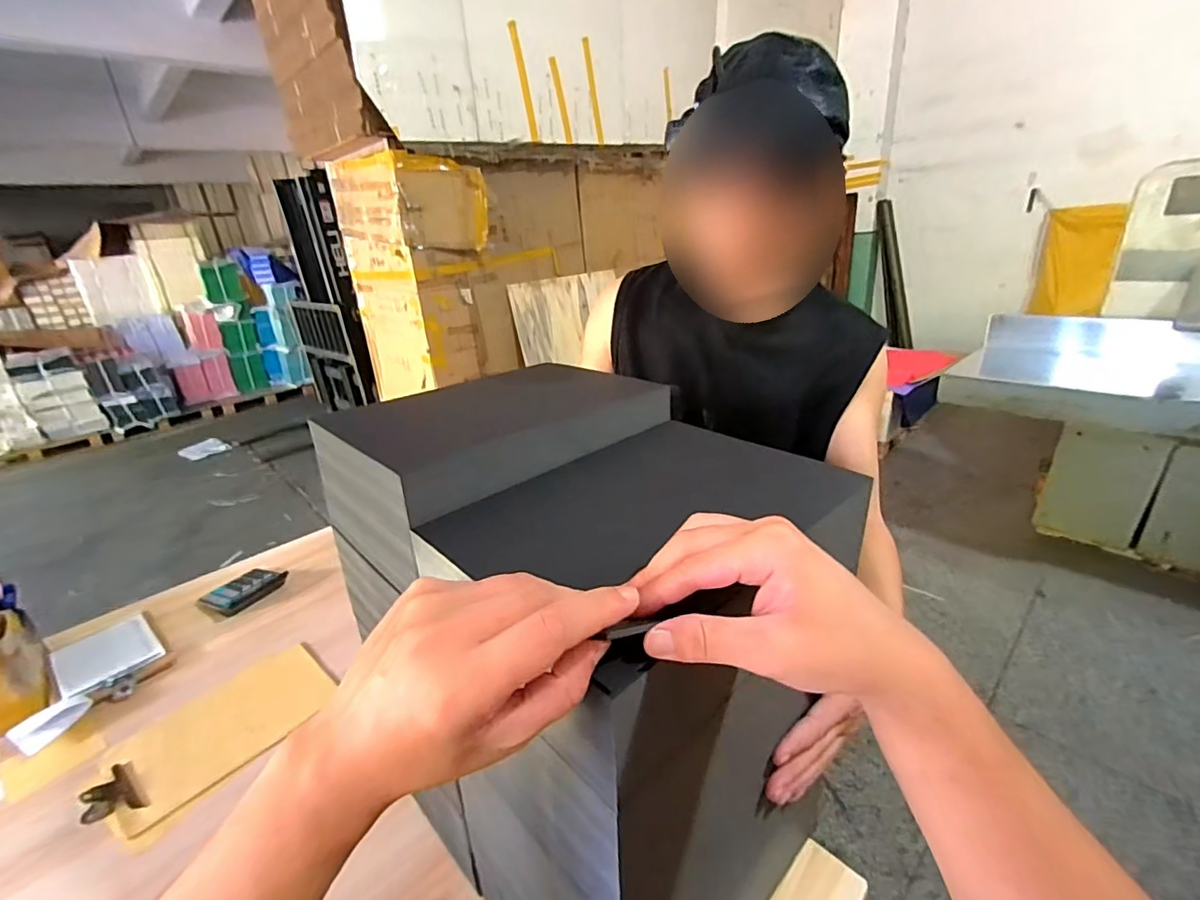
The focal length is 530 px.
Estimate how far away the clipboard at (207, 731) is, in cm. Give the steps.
Endpoints: (82, 821), (317, 660)
Real size ~ 40.5 cm
Size in the image = sqrt((317 - 82)**2 + (821 - 660)**2) = 285 px
Depth = focal length * real size / size in the image = 530 * 40.5 / 285 = 75.3 cm
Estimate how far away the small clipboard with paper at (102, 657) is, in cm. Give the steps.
Endpoints: (57, 688), (163, 642)
Real size ~ 18.9 cm
Size in the image = sqrt((163 - 57)**2 + (688 - 642)**2) = 116 px
Depth = focal length * real size / size in the image = 530 * 18.9 / 116 = 86.4 cm
